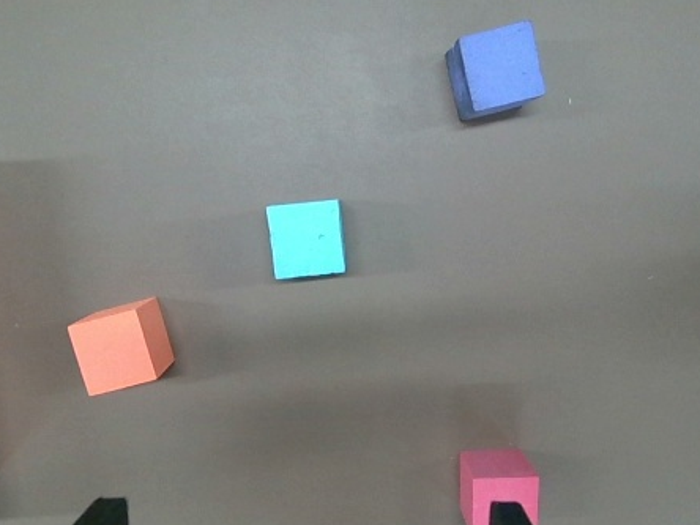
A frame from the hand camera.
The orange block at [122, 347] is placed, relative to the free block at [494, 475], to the left in this shot.
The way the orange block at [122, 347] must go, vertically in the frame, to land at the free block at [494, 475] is down.
